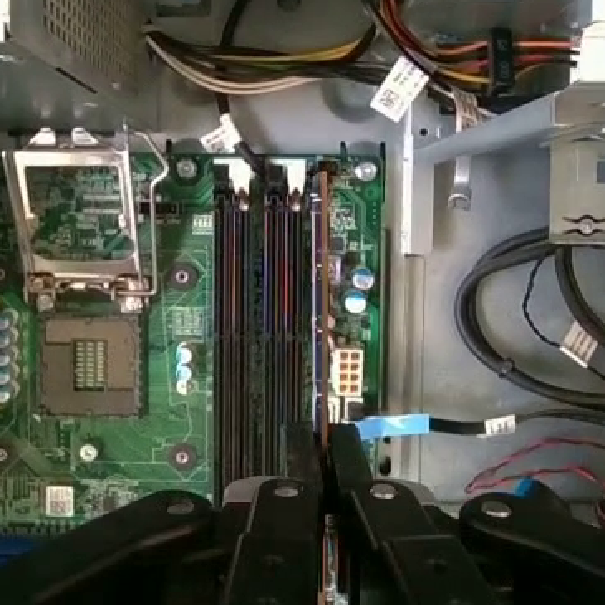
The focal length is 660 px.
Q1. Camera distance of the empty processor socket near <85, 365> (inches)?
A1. ~11 inches.

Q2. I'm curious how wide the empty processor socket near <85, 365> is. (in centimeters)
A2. ~4 centimeters.

